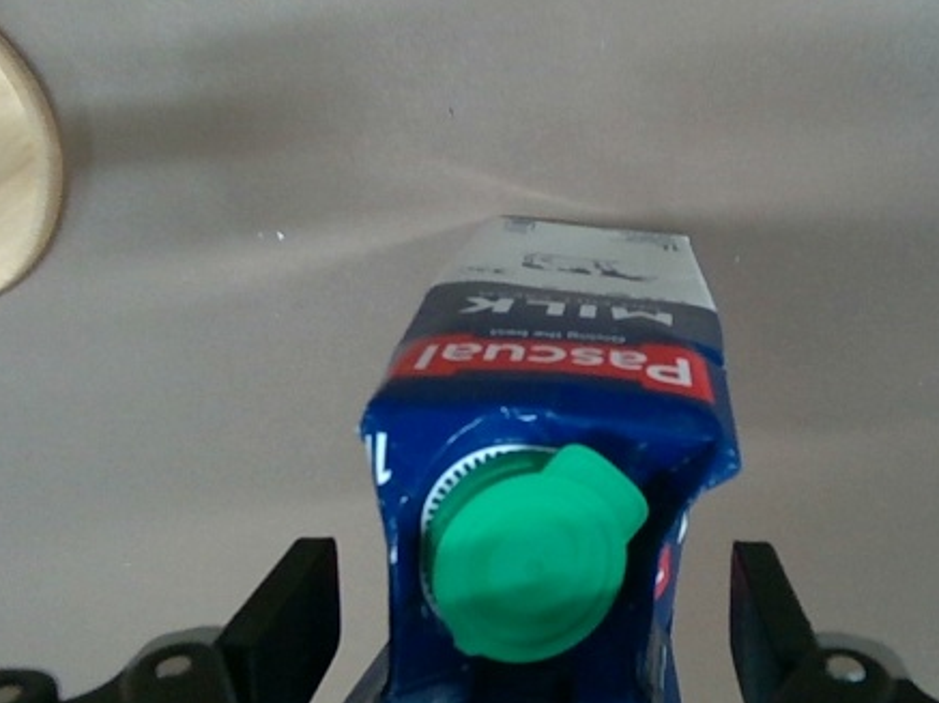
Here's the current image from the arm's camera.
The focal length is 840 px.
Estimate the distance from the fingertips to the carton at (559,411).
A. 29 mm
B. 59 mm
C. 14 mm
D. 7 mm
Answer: B.
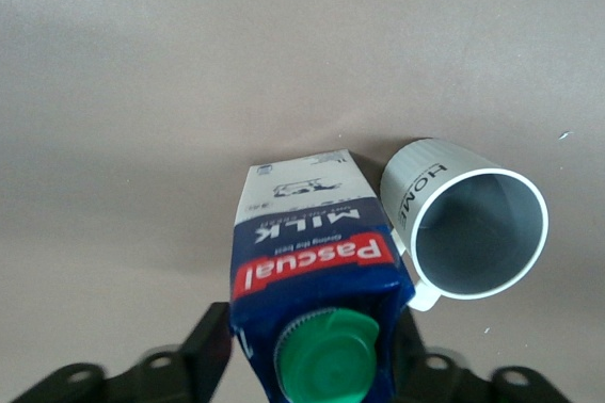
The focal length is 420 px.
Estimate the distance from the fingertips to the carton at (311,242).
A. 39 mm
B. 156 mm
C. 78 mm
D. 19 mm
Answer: A.
